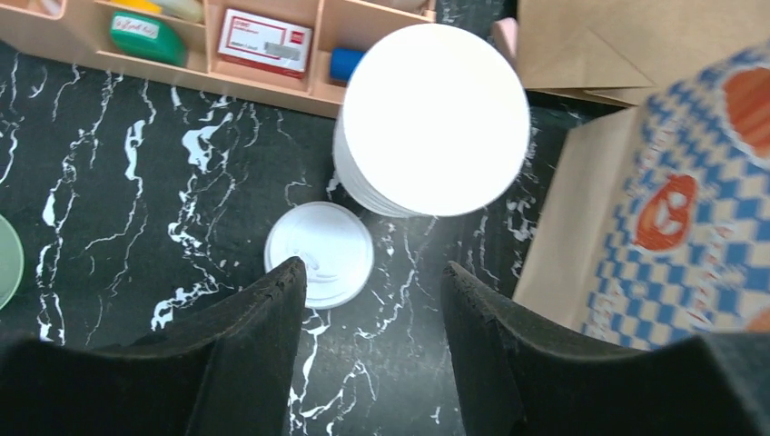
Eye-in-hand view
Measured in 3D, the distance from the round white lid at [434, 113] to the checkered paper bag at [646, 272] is 17 cm.
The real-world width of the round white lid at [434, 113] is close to 9 cm.
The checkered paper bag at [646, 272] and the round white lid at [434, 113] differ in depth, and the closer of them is the round white lid.
